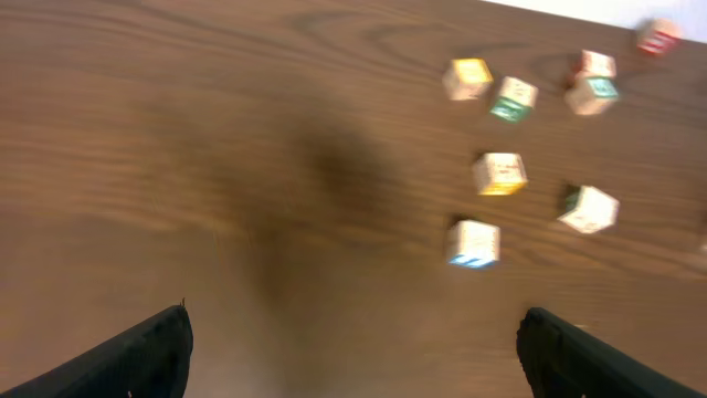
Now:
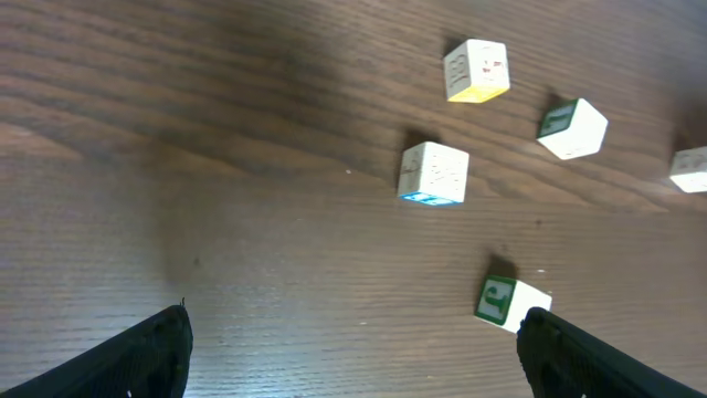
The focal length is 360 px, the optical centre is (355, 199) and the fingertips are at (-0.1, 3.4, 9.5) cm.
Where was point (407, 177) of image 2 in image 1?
[452, 247]
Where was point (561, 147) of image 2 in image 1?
[579, 224]
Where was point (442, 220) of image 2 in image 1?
[484, 280]
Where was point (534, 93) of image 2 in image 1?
[551, 185]
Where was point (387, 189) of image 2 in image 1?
[438, 257]
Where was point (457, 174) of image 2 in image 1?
[488, 241]
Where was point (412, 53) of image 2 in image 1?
[449, 165]
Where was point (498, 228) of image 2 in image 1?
[535, 288]
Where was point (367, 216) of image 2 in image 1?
[424, 275]
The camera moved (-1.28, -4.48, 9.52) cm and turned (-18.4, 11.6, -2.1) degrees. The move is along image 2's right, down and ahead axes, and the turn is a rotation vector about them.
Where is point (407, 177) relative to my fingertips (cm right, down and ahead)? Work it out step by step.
Match in image 1: (452, 247)
Lens distortion: small
Without the rotation = (452, 247) rotated by (18.4, -11.6, 2.1) degrees = (377, 132)
Shift in y = 132 - 177 = -45 px
Pixels from centre = 132 - 199 = -67 px
Depth = (focal length * move down - pixels from centre * move ahead) / shift = (360 * (-4.48) - (-67) * 9.52) / (-45) = (-1612.8 - (-637.84)) / (-45) = -974.96 / (-45) = 21.7 cm
Right of the camera = (x - centre x) * depth / focal length = (407 - 355) * 21.7 / 360 = 3.1 cm
Down from the camera = (y - centre y) * depth / focal length = (177 - 199) * 21.7 / 360 = -1.3 cm
From the fingertips = (right, down, depth) - fingertips = (3.1, -1.3, 21.7) - (-0.1, 3.4, 9.5) = (3.2, -4.7, 12.2) cm
If I closed now, would that point be between the fingertips? no
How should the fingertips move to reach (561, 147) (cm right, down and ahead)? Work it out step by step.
Match in image 1: (579, 224)
Lens distortion: small
Without the rotation = (579, 224) rotated by (18.4, -11.6, 2.1) degrees = (493, 116)
Shift in x = 493 - 561 = -68 px
Pixels from centre = 493 - 355 = 138 px
Depth = (focal length * move right - pixels from centre * move ahead) / shift = (360 * (-1.28) - 138 * 9.52) / (-68) = (-460.8 - 1313.76) / (-68) = -1774.56 / (-68) = 26.1 cm
Right of the camera = (x - centre x) * depth / focal length = (561 - 355) * 26.1 / 360 = 14.9 cm
Down from the camera = (y - centre y) * depth / focal length = (147 - 199) * 26.1 / 360 = -3.8 cm
From the fingertips = (right, down, depth) - fingertips = (14.9, -3.8, 26.1) - (-0.1, 3.4, 9.5) = (15.0, -7.2, 16.6) cm
If I closed now, would that point be between the fingertips? no
